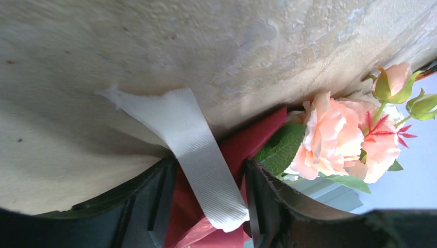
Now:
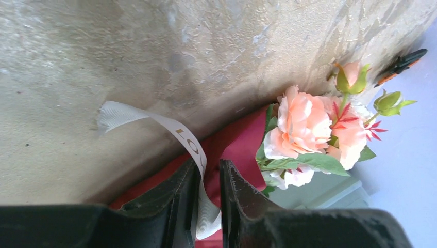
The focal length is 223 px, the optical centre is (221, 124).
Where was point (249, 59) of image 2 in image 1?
[329, 41]
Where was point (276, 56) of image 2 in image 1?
[355, 40]
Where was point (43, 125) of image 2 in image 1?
[47, 115]
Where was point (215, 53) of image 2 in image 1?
[302, 28]
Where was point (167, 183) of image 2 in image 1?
on the gripper
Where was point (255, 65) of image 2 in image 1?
[330, 50]
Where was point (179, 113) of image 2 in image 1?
[225, 103]
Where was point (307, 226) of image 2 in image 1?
on the gripper
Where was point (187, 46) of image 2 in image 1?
[278, 13]
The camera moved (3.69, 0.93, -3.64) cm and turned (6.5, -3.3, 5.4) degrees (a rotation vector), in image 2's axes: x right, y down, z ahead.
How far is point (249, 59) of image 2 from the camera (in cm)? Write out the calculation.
Match in image 1: (329, 41)
Lens distortion: small
Without the rotation = (329, 41) rotated by (-6.5, 3.3, -5.4) degrees = (334, 57)
Disparity in x = 334 - 249 = 85 px
Pixels from centre = 334 - 221 = 113 px
Depth = (focal length · move right - pixels from centre · move ahead) / disparity = (223 · 3.69 - 113 · (-3.64)) / 85 = (822.87 - (-411.32)) / 85 = 1234.19 / 85 = 14.5 cm
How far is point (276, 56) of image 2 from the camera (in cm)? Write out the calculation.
Match in image 1: (355, 40)
Lens distortion: small
Without the rotation = (355, 40) rotated by (-6.5, 3.3, -5.4) degrees = (360, 53)
Disparity in x = 360 - 276 = 84 px
Pixels from centre = 360 - 221 = 139 px
Depth = (focal length · move right - pixels from centre · move ahead) / disparity = (223 · 3.69 - 139 · (-3.64)) / 84 = (822.87 - (-505.96)) / 84 = 1328.83 / 84 = 15.8 cm
